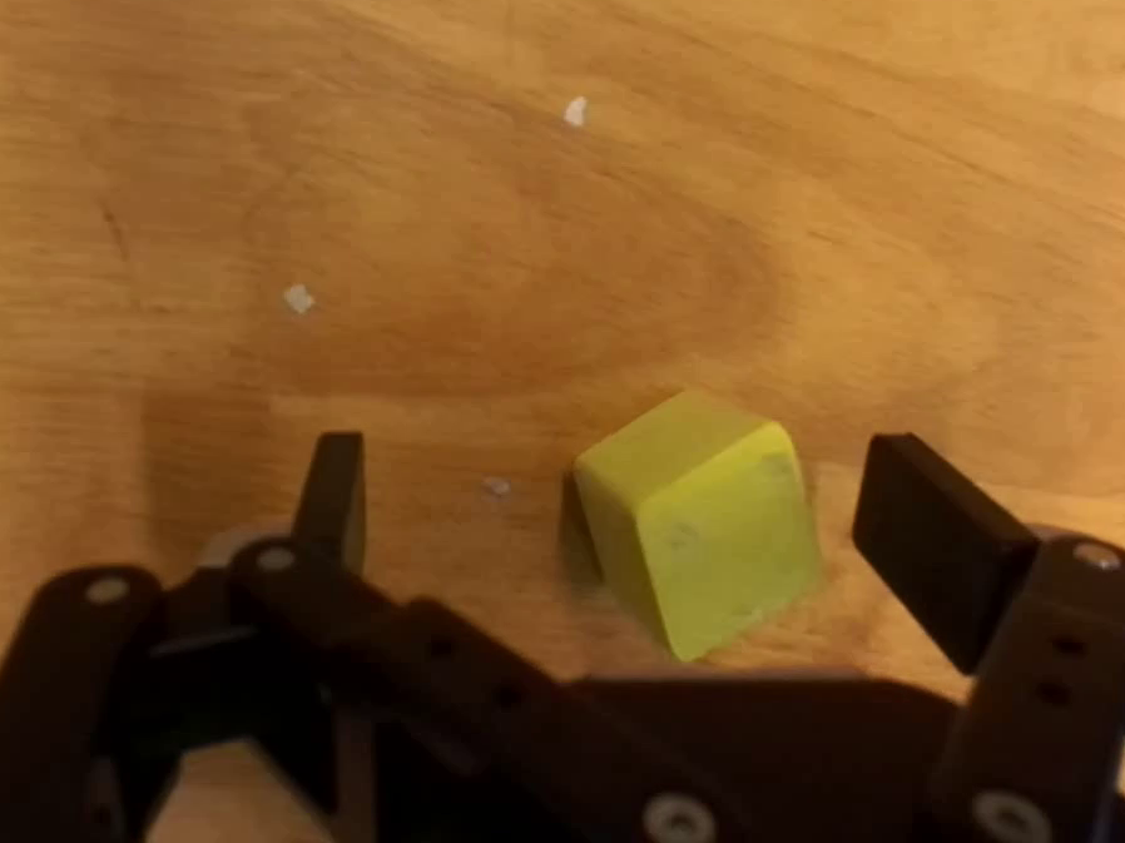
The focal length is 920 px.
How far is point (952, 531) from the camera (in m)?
0.133
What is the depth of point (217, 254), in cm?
16.4
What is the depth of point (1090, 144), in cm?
18.9
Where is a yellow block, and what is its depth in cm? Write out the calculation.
Position in the image: (702, 530)
Opposite edges: (639, 415), (765, 618)
Apparent size = √((765 − 639)² + (618 − 415)²) = 239 px
Real size ≈ 4.3 cm
Depth = focal length × real size / apparent size = 920 × 4.3 / 239 = 16.6 cm
